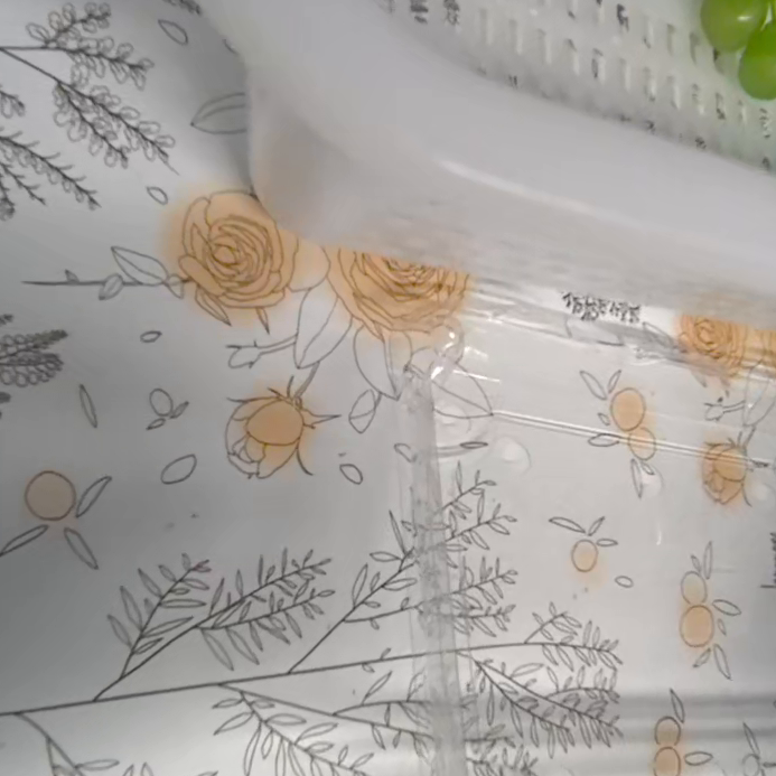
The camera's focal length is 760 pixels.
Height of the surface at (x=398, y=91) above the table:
4.1 inches
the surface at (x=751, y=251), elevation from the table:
4.1 inches
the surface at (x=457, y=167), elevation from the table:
4.1 inches
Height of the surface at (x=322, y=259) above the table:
0.0 inches
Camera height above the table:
6.5 inches
